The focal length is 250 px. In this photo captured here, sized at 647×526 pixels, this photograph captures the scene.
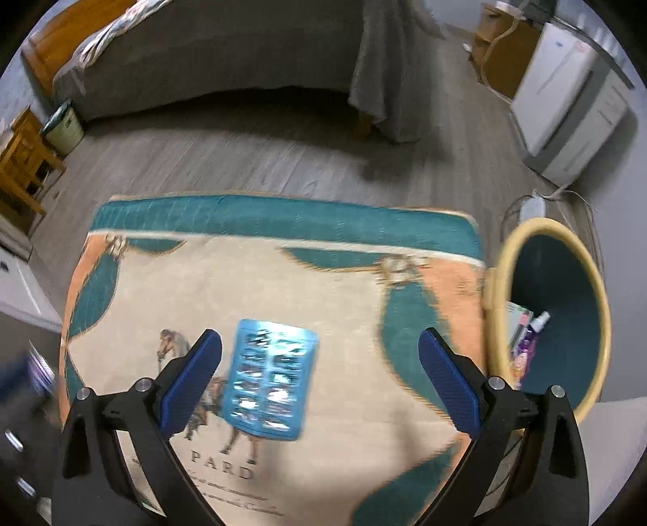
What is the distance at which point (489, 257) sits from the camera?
1.565ft

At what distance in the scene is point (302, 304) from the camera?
21.1cm

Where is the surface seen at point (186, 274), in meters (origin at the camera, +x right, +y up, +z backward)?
(-0.134, -0.010, -0.223)

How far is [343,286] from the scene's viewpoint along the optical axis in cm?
21.3

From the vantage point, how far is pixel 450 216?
0.237 metres

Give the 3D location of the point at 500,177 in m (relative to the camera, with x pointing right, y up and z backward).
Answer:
(0.545, 0.266, -0.571)

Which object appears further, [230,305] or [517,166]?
[517,166]

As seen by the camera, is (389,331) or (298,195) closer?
(389,331)

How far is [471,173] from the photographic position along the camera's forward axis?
0.570 metres

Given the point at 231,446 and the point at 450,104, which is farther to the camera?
the point at 450,104

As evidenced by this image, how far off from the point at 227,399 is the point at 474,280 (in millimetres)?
250

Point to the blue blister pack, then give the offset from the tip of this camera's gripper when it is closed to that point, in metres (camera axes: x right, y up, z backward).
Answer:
[268, 378], offset (-0.043, -0.055, -0.054)

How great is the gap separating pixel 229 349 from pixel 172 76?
2.764ft

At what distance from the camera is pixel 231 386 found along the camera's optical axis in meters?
0.183

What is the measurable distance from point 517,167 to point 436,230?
725 mm

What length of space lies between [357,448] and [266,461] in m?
0.079

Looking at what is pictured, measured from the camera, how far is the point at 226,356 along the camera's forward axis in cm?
19.9

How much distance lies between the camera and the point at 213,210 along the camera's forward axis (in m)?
0.239
